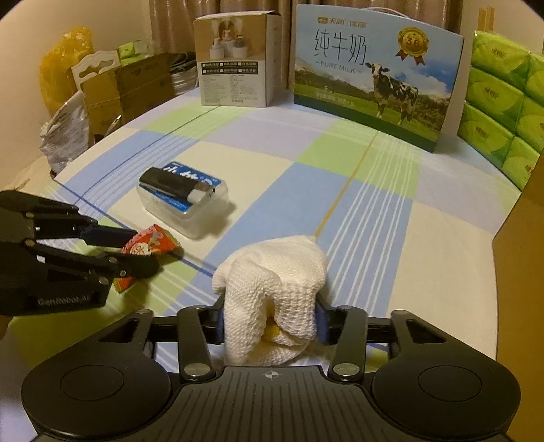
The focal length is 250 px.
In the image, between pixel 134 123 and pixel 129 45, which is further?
pixel 129 45

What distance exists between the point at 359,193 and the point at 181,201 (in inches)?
6.90

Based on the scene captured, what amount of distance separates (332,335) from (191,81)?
1.474 meters

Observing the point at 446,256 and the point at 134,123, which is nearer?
the point at 446,256

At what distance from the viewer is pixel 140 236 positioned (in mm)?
197

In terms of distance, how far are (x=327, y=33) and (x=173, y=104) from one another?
336 millimetres

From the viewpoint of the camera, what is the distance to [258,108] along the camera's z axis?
41.6 cm

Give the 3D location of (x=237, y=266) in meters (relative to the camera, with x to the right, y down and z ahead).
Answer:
(-0.016, 0.015, 0.121)

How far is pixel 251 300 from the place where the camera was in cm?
11.0

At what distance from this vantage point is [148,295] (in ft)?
0.580

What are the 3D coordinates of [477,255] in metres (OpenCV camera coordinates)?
(0.208, 0.021, 0.194)

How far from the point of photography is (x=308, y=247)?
14.2cm

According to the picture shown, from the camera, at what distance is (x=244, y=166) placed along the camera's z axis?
28.8 centimetres

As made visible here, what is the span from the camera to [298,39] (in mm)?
337

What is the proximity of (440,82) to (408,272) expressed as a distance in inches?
10.92

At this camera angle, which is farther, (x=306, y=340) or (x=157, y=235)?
(x=157, y=235)

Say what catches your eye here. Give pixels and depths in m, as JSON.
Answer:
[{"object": "white cloth", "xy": [272, 306], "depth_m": 0.116}]

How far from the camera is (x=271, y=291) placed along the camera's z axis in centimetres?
11.3
